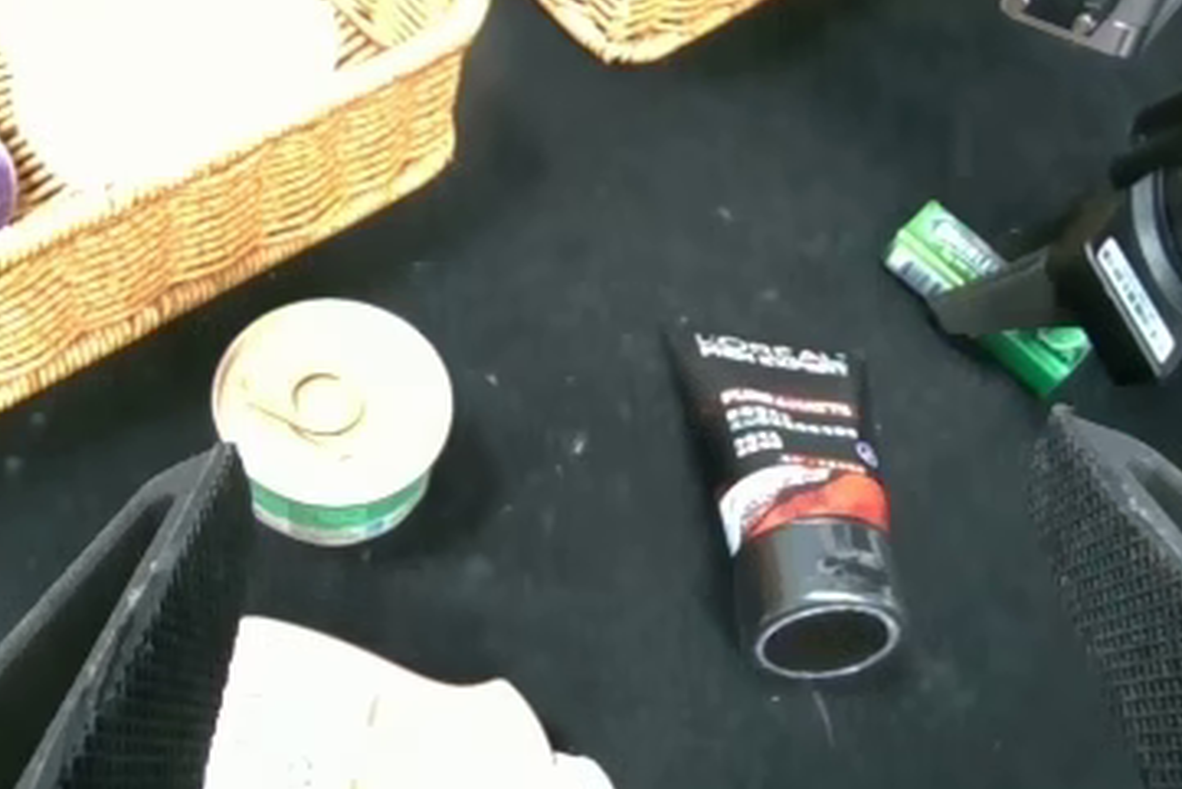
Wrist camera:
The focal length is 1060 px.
The real-world width of the tube seen at 777,401 is close to 49mm.
Between the bottle seen at 374,764 and the tube seen at 777,401, the one closer to the camera is the bottle.
